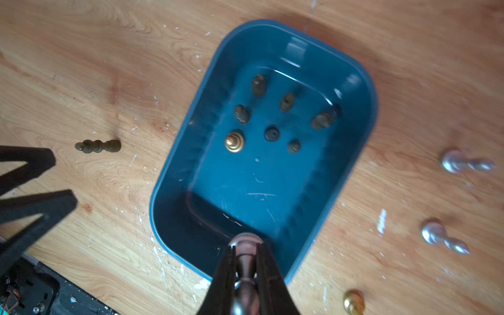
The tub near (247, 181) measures 0.17 meters across.
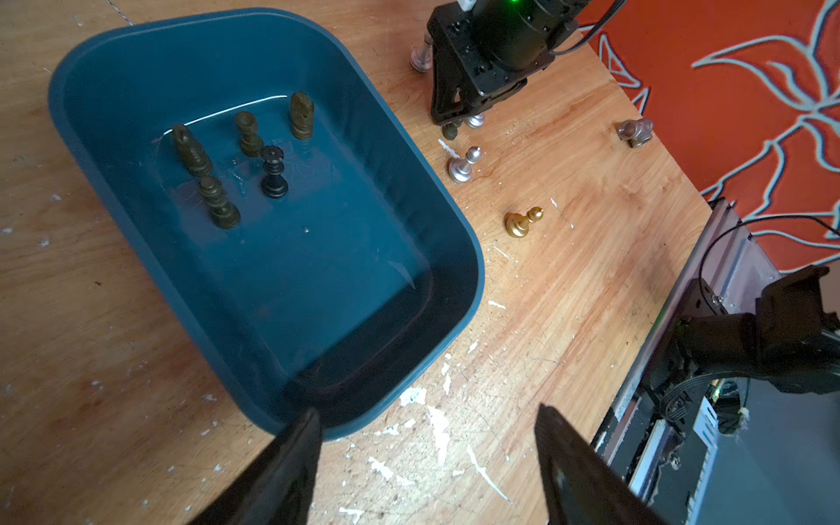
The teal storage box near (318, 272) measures 0.17 meters across.
